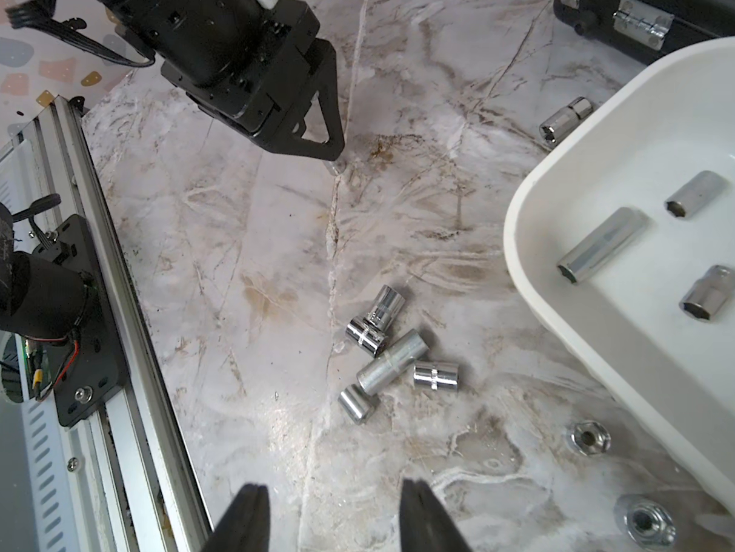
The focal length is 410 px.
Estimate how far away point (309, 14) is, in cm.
20.7
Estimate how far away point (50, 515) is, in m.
0.326
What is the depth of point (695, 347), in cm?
21.1
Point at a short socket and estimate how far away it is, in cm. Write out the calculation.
Location: (435, 374)
Edges: (413, 375), (458, 376)
Apparent span = √((458 − 413)² + (376 − 375)²) = 45 px
Physical span ≈ 2.6 cm
Distance from the camera = focal length × physical span ÷ apparent span = 410 × 2.6 ÷ 45 = 23.7 cm
